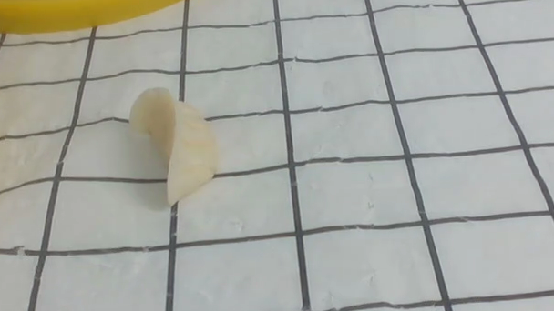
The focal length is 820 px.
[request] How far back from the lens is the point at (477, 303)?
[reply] Approximately 27.4 cm
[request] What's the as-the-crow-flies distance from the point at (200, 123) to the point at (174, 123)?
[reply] Approximately 1.6 cm
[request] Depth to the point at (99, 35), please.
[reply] Approximately 43.8 cm
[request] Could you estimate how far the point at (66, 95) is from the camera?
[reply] Approximately 39.5 cm
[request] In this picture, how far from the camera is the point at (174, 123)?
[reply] Approximately 33.0 cm
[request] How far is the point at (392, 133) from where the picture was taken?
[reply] Approximately 35.1 cm
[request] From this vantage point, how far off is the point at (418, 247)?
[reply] Approximately 29.7 cm
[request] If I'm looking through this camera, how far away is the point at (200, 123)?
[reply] Approximately 34.3 cm
